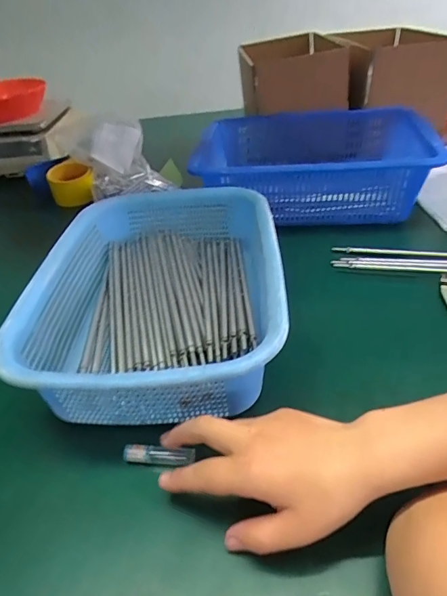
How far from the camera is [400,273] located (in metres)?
0.509

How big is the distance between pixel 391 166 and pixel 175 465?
1.418 feet

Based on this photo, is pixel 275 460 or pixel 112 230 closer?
pixel 275 460

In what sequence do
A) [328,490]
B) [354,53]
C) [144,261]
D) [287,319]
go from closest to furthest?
1. [328,490]
2. [287,319]
3. [144,261]
4. [354,53]

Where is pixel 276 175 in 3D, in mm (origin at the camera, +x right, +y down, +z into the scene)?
(71, -164, 550)

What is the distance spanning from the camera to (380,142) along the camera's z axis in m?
0.769

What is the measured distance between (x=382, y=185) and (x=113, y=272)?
0.363 metres

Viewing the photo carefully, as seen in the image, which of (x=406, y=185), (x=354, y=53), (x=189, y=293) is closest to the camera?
(x=189, y=293)

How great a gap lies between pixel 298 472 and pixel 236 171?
1.328ft

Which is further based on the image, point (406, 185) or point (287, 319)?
point (406, 185)

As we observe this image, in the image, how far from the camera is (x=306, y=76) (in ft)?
2.448

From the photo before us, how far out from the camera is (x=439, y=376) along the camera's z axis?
0.523 m

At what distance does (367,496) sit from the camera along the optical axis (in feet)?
0.808

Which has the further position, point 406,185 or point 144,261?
point 406,185

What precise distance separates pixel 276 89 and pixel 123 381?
0.740 metres

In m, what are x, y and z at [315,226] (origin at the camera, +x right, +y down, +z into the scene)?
(0.140, -0.108, 0.623)

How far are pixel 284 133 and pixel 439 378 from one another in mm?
533

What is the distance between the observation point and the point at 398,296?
502 mm

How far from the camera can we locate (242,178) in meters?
0.565

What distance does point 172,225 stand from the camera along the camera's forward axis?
1.882 feet

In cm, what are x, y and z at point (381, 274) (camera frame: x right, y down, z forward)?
(19.7, -2.9, 51.5)

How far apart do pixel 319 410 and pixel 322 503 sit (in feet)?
1.175

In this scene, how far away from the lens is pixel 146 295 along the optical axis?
1.516 ft
